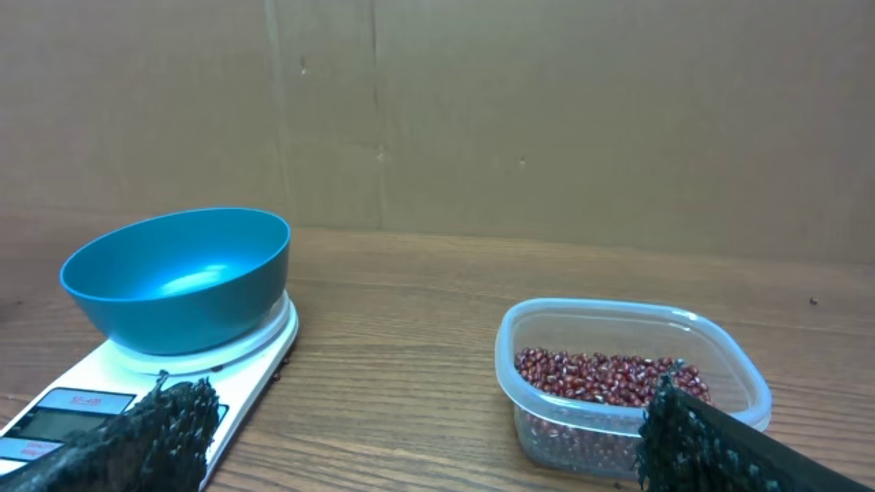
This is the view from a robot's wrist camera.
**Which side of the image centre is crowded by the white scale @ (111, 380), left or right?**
Left.

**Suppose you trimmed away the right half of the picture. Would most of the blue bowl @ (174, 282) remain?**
Yes.

